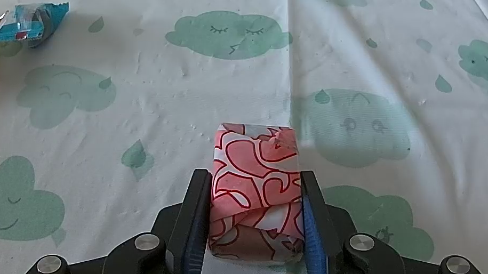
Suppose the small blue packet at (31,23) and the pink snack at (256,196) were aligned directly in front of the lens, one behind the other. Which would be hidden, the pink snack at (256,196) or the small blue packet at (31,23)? the small blue packet
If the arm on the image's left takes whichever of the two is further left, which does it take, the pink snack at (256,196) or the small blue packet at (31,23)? the small blue packet
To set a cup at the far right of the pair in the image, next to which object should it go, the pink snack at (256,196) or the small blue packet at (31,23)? the pink snack
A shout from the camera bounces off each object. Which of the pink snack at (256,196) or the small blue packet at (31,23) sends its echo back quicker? the pink snack
